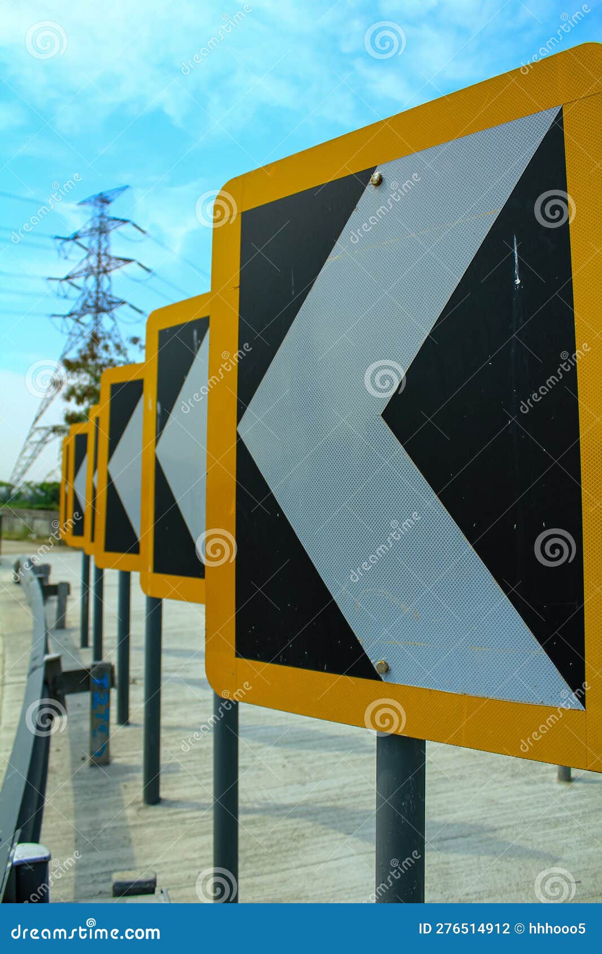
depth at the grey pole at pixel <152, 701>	363 cm
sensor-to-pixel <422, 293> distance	176 cm
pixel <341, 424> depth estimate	182 cm
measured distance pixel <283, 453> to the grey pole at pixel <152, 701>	199 cm
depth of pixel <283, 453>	187 cm
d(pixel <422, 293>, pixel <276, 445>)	37 cm
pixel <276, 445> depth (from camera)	188 cm
